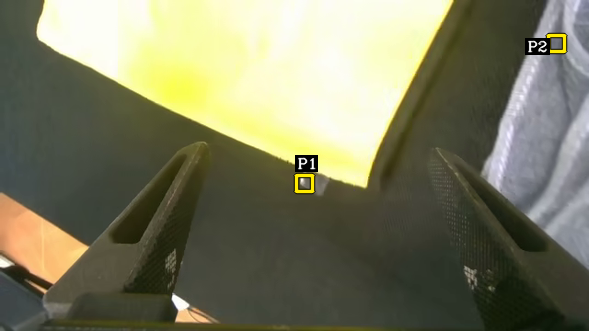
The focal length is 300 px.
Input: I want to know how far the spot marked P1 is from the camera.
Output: 21.0 cm
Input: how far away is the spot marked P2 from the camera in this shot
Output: 13.9 cm
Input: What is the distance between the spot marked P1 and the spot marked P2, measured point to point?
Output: 15.2 cm
